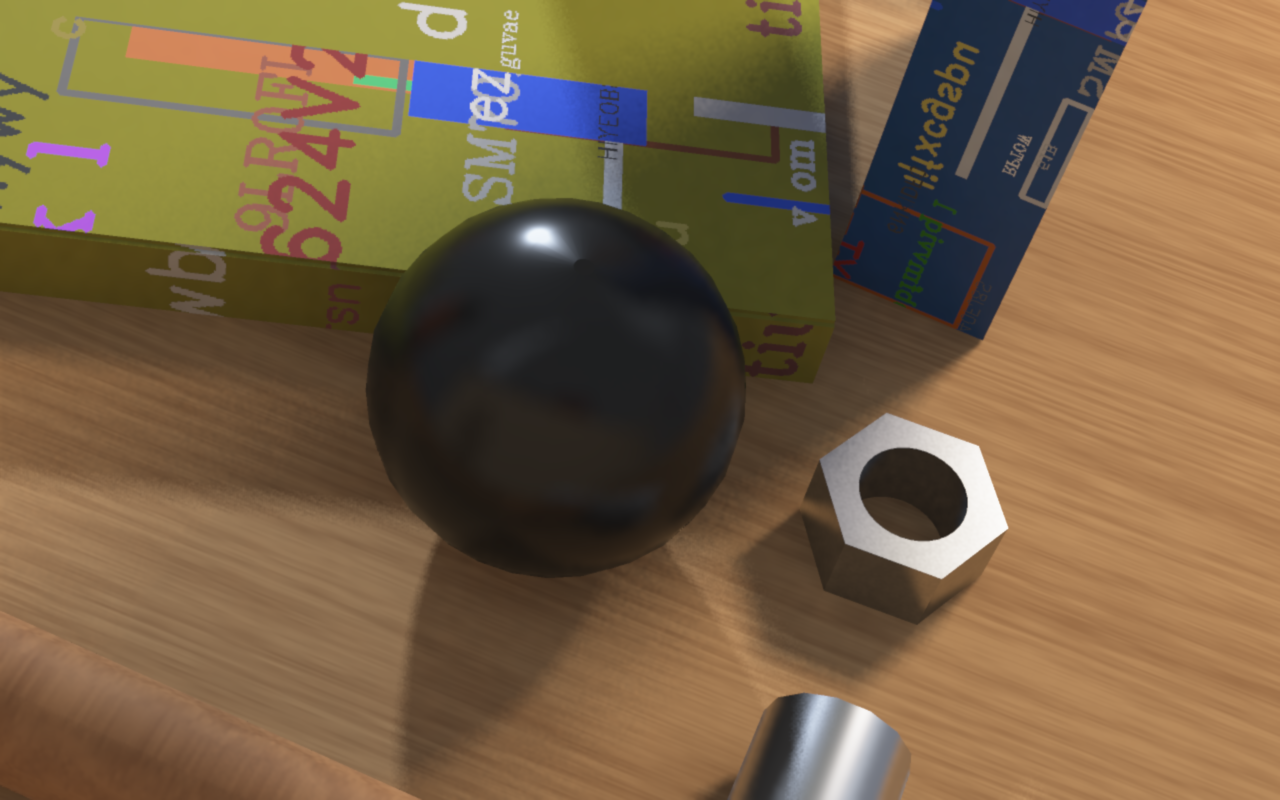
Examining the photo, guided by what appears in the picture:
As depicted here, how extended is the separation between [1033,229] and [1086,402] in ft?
0.144

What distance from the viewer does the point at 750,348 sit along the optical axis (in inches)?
16.22

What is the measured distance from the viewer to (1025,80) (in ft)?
1.248

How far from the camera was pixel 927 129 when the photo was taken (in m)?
0.398

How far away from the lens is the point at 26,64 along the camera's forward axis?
41.0 centimetres

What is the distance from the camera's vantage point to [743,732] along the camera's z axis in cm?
37.2

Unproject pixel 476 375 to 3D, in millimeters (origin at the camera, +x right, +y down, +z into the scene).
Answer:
(-26, -4, 337)

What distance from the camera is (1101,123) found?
1.575 feet

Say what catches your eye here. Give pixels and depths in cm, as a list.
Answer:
- ball [556,387]: 33.4 cm

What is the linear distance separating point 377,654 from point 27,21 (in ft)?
0.494

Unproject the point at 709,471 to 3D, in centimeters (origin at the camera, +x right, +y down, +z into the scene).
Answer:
(1.2, 1.2, 35.4)

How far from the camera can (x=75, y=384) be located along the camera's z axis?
15.42 inches

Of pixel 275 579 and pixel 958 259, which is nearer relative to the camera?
pixel 275 579

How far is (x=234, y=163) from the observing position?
1.327ft

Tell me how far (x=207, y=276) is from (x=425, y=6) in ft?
0.267

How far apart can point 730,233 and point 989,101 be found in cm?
5.9

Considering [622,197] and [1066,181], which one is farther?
[1066,181]
